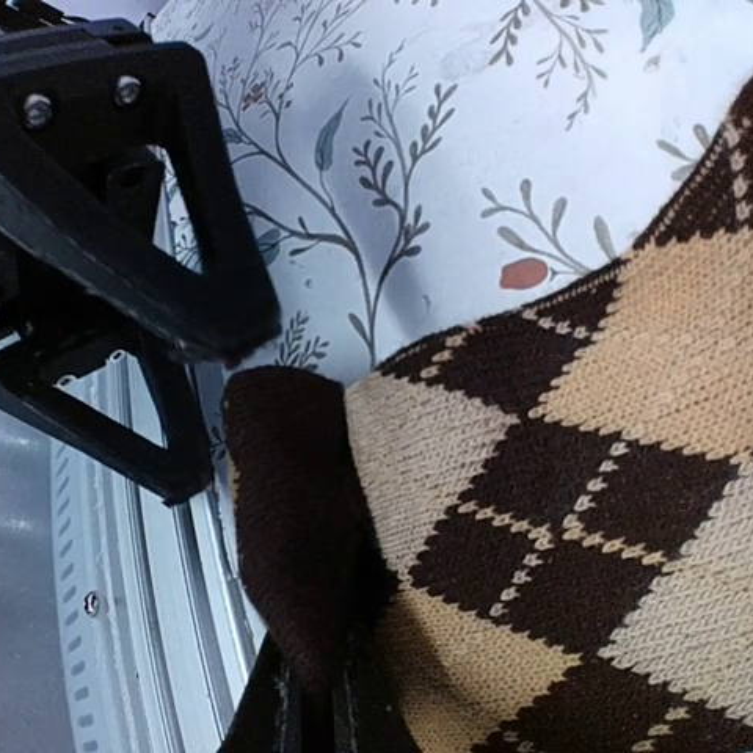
**my fingertips and the sock seen at (582,461): how far apart, in centimetres?**
5.9 centimetres.

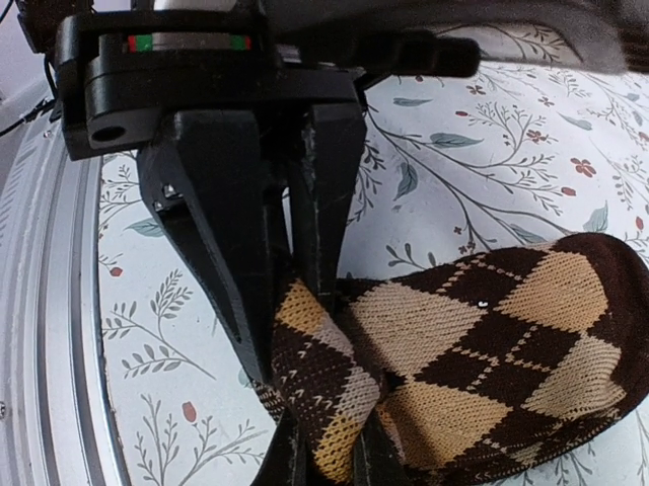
**my fingertips and the brown-and-tan argyle roll: how far apart, in centimetres?**
5.7 centimetres.

